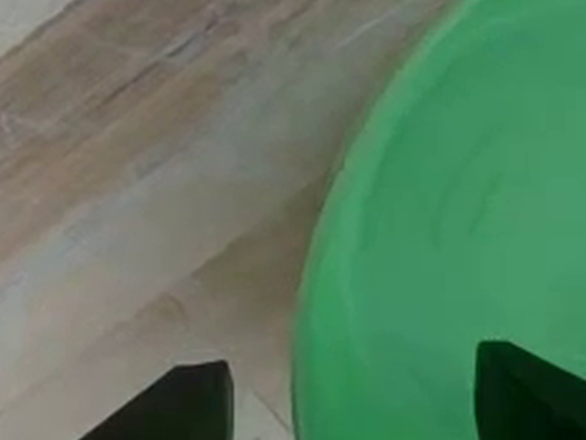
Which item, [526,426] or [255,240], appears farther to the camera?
[255,240]

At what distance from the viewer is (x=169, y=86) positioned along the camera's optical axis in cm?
13.1

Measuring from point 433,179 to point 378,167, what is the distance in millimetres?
10

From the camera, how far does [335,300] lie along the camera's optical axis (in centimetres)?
13.8

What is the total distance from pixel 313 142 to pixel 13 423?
2.83 inches

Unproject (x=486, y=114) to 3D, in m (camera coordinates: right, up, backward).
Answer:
(0.032, 0.017, -0.135)

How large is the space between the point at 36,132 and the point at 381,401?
0.074 metres

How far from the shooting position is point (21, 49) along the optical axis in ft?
0.411

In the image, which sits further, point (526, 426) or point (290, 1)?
point (290, 1)

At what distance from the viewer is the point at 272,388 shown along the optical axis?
148mm

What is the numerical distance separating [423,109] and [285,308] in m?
0.042

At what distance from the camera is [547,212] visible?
0.143 meters

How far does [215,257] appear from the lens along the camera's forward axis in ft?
0.457

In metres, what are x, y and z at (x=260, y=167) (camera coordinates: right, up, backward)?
(-0.006, 0.009, -0.136)

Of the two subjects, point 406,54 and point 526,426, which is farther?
point 406,54

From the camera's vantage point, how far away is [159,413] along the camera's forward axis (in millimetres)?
83

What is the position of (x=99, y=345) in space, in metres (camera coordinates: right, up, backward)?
(-0.034, -0.022, -0.140)

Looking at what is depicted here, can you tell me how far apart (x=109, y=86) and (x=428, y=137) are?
0.171 feet

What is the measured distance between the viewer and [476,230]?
141 mm

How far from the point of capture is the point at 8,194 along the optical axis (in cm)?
13.1

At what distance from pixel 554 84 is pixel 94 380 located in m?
0.093
